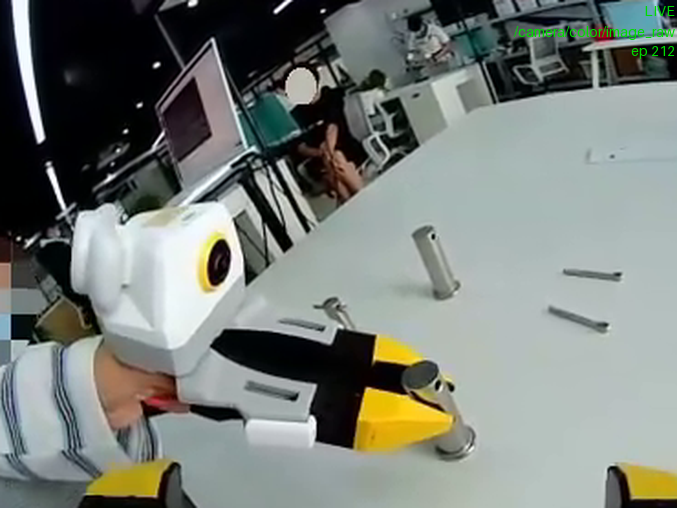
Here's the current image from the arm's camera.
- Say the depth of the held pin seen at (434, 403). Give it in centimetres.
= 17.0
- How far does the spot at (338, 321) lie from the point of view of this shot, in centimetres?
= 28.7
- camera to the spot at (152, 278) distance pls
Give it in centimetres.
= 15.2
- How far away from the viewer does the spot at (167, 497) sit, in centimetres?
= 10.4
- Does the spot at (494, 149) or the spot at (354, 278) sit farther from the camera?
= spot at (494, 149)
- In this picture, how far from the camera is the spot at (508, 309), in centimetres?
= 28.0
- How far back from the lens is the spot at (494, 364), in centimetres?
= 23.8
